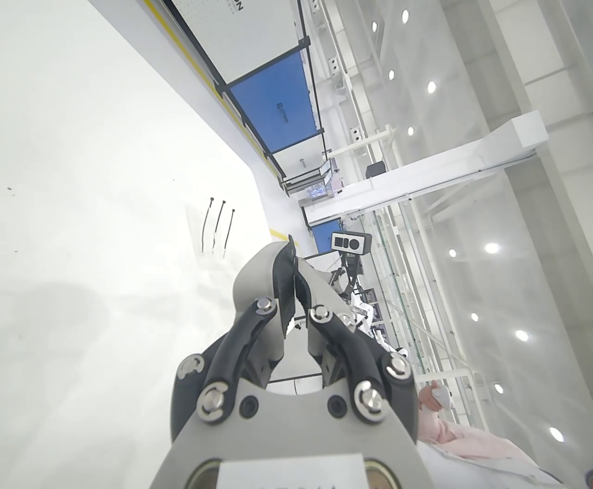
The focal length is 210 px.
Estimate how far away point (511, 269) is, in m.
3.146
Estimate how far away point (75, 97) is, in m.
0.213
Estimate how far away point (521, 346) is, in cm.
320.1
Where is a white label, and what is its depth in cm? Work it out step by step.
Pixel: (328, 471)
Edges: (219, 471), (364, 471)
Apparent size = 364 - 219 = 145 px
Actual size ≈ 3.6 cm
Depth = focal length * actual size / apparent size = 210 * 3.6 / 145 = 5.2 cm
